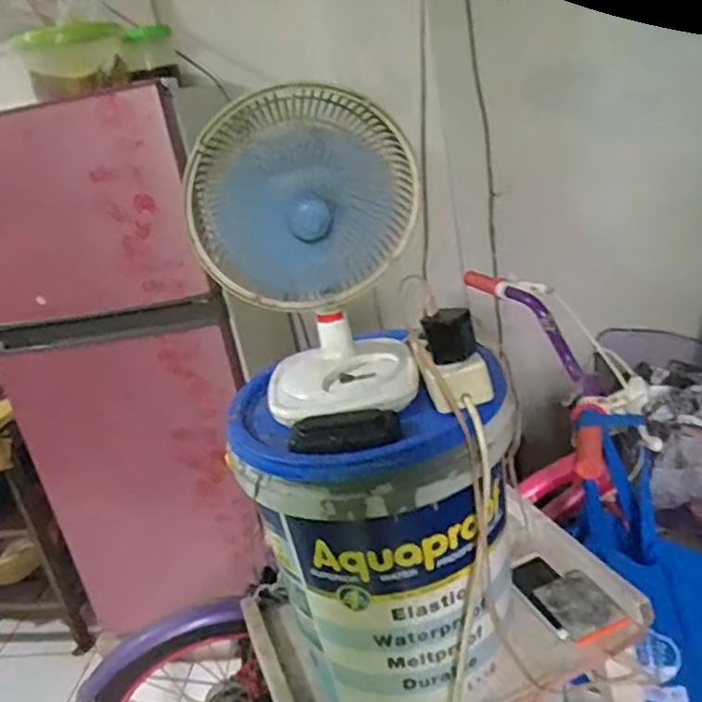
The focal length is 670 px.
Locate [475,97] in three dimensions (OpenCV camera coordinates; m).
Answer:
(0.325, -0.661, 1.742)

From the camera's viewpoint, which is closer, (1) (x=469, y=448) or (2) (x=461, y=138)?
(1) (x=469, y=448)

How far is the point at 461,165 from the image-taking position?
5.889 feet

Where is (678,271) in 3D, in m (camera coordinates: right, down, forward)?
(0.939, -0.228, 1.921)

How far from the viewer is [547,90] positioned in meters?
1.797

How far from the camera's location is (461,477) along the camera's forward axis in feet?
2.068

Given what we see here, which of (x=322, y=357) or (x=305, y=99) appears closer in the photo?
(x=305, y=99)

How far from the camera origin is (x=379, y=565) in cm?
66.2

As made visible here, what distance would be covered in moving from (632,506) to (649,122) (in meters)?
1.332

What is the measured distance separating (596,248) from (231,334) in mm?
1122

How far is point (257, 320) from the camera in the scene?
140.9 centimetres

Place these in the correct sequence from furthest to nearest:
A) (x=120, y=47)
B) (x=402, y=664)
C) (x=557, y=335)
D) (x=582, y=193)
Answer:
1. (x=582, y=193)
2. (x=120, y=47)
3. (x=557, y=335)
4. (x=402, y=664)

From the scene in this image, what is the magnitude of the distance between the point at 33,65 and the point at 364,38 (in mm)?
795

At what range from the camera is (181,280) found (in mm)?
1451

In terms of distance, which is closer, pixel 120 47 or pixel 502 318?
pixel 120 47

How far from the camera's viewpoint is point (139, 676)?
1.127m

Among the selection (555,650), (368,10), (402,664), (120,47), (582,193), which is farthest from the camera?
(582,193)

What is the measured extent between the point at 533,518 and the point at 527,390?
93.1cm

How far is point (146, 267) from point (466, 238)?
0.879m

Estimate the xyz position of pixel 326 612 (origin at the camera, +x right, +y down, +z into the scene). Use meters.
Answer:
(-0.027, 0.282, 0.724)

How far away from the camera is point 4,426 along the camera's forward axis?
1.612 m

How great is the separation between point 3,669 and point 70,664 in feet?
0.608

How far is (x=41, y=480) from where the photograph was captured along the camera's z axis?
1.772 meters
